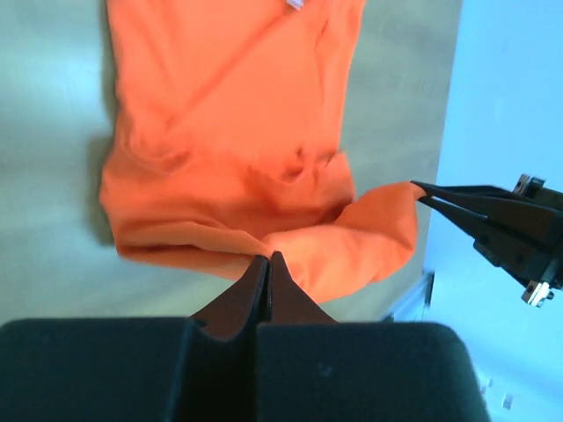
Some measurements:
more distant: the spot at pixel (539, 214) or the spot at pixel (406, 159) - the spot at pixel (406, 159)
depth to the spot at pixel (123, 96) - 204 millimetres
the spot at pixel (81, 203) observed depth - 206 millimetres
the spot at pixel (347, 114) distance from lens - 413 millimetres
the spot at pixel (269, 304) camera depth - 90 millimetres
